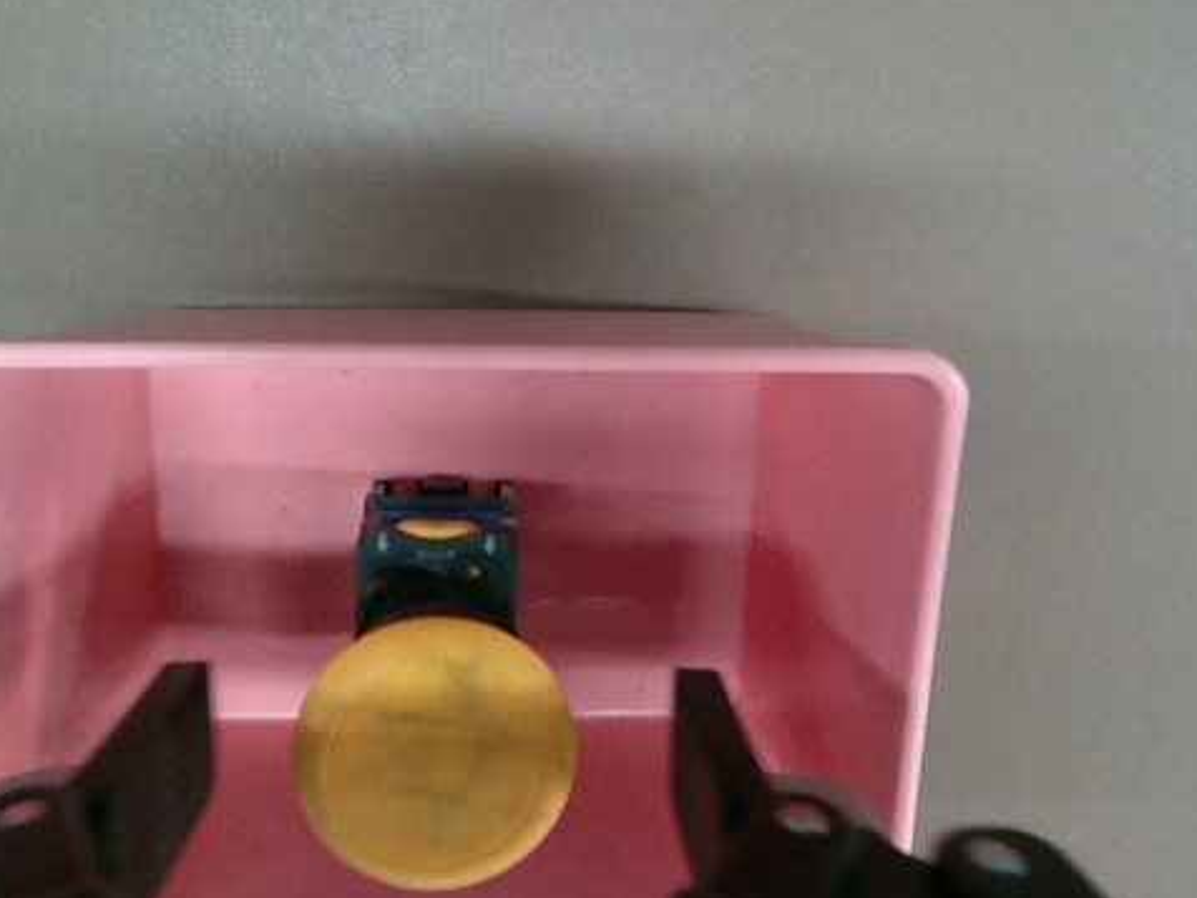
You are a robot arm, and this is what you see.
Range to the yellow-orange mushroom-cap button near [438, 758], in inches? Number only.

5.1

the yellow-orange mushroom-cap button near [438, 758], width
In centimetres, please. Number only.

3.8

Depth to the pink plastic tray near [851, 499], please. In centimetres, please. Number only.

16.7

